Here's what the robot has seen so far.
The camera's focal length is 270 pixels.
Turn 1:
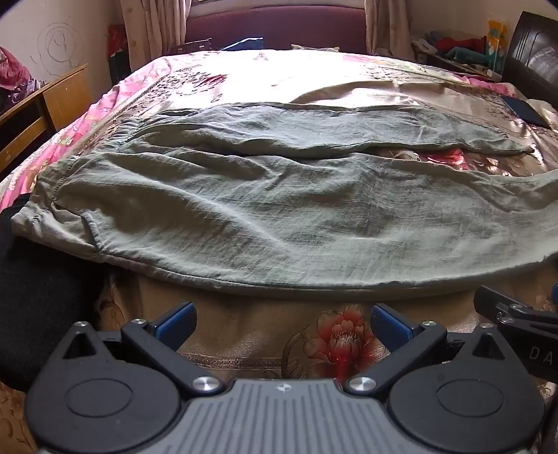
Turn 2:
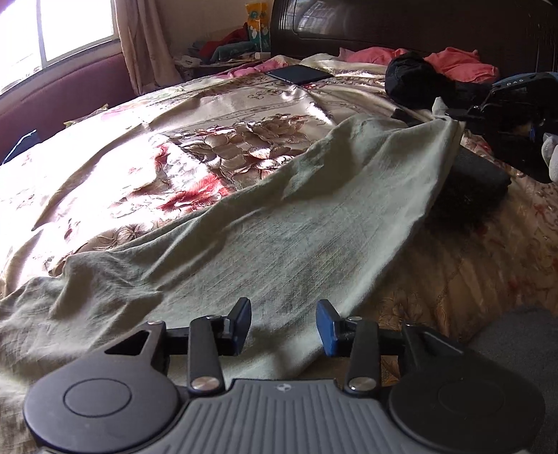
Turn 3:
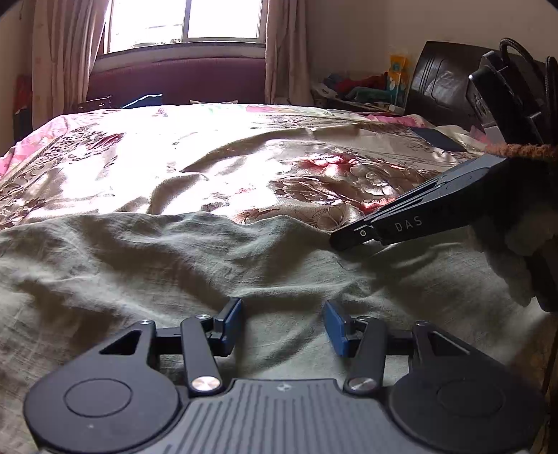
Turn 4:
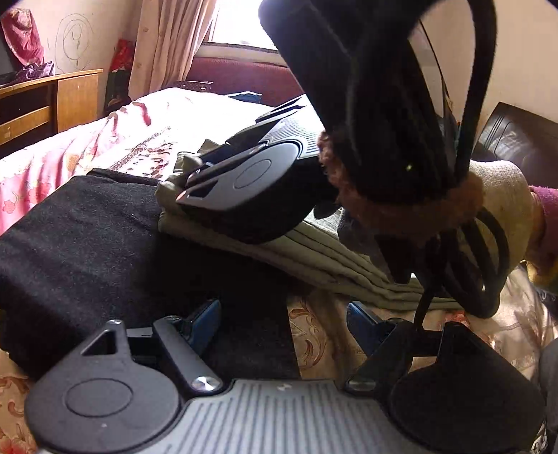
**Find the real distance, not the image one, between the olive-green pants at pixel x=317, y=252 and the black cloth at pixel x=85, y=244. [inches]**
7.0 inches.

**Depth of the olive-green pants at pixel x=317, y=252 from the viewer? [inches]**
8.4 inches.

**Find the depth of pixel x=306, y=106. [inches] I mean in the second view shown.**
19.6 inches.

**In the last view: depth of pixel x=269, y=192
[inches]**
3.6 inches.

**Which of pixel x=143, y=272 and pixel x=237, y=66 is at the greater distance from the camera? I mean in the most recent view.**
Pixel x=237, y=66.

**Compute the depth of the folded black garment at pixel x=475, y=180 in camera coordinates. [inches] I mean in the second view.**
10.9 inches.

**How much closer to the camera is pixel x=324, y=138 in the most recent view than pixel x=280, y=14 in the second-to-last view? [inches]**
59.8 inches.

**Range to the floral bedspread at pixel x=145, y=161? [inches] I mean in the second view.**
15.0 inches.

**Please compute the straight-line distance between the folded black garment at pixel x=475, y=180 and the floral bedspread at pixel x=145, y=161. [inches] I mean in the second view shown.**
18.9 inches.

